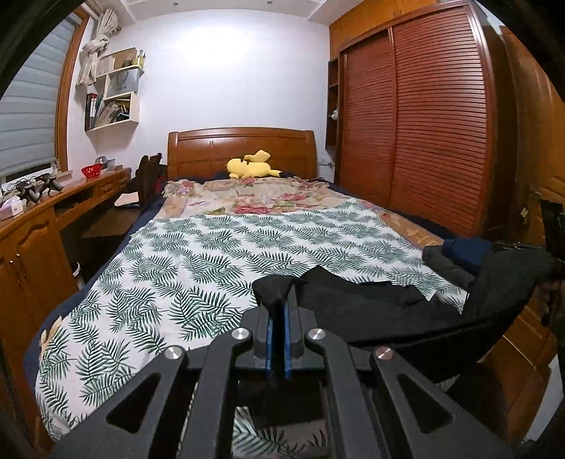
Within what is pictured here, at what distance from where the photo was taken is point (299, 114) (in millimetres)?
2023

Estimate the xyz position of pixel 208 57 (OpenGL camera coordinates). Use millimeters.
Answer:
(-722, 1763, -1520)

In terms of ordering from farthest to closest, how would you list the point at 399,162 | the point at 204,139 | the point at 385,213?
1. the point at 204,139
2. the point at 399,162
3. the point at 385,213

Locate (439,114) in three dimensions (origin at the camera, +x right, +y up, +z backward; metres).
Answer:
(0.838, 0.639, -0.781)

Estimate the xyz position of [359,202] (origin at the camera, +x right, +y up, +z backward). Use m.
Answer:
(0.459, 0.195, -1.204)

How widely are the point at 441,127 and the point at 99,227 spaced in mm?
2141

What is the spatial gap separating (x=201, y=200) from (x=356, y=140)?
4.291 feet

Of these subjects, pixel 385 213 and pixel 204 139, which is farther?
pixel 204 139

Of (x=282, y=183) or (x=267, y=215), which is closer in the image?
(x=267, y=215)

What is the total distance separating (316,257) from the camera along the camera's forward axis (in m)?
0.731

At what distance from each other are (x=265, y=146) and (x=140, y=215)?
1.321 meters

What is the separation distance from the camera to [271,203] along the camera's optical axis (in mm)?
1363

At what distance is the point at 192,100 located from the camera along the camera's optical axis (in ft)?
5.476

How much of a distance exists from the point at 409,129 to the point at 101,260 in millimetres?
2075

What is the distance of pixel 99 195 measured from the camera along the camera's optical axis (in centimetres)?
115.6

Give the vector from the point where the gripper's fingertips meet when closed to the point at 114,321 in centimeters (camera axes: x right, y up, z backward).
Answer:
(-39.3, -16.9, -24.1)

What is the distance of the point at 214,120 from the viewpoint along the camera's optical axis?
71.64 inches

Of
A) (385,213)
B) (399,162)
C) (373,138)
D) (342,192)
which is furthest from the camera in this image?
(342,192)

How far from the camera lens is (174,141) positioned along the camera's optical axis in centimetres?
172.3

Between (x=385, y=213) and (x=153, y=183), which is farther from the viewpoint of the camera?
(x=153, y=183)

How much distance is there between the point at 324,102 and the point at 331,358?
8.245 feet

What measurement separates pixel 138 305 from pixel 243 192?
1.284 m

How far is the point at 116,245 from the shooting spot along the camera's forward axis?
3.362 ft

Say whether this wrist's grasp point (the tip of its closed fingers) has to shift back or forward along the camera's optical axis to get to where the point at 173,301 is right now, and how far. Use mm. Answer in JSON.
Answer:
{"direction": "forward", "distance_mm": 350}

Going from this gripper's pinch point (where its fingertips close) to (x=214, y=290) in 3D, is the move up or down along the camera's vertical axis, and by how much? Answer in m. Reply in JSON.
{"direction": "down", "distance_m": 0.109}

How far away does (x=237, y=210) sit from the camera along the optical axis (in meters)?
1.177

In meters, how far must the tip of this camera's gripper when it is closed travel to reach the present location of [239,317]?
0.366
